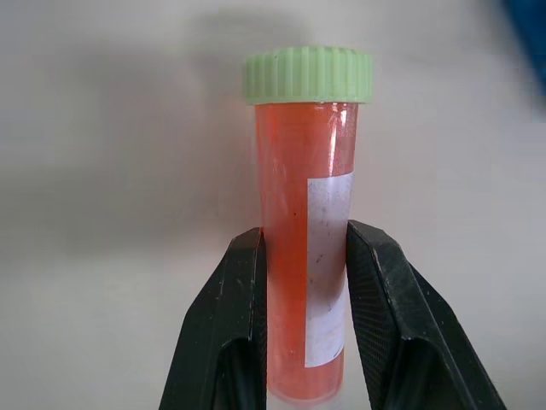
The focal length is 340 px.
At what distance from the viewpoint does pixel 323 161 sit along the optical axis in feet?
0.27

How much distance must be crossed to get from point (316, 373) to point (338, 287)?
28 millimetres

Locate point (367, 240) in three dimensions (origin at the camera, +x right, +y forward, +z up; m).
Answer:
(0.023, 0.081, -0.008)

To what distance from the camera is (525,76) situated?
0.12m

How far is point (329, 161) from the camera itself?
8.2 cm

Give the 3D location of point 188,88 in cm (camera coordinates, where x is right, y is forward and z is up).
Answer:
(-2.7, 10.5, 3.7)

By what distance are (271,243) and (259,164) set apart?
21 mm

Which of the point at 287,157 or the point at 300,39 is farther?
the point at 300,39

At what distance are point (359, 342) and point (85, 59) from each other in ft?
0.37

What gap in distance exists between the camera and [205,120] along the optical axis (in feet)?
0.35

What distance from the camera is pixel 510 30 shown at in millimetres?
119

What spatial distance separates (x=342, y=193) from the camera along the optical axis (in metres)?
0.09

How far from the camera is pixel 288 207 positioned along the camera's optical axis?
0.09m

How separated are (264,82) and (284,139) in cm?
1.4

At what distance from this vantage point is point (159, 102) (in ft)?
0.34

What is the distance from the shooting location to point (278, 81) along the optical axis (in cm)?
7.6

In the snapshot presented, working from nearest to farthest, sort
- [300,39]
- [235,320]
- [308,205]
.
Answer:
1. [235,320]
2. [308,205]
3. [300,39]

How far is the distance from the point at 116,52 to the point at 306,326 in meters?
0.10

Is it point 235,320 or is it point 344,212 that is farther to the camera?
point 344,212

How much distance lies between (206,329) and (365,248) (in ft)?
0.13

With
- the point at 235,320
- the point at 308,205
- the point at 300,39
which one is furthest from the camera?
the point at 300,39

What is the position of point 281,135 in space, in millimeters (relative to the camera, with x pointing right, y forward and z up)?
(2, 82, 17)
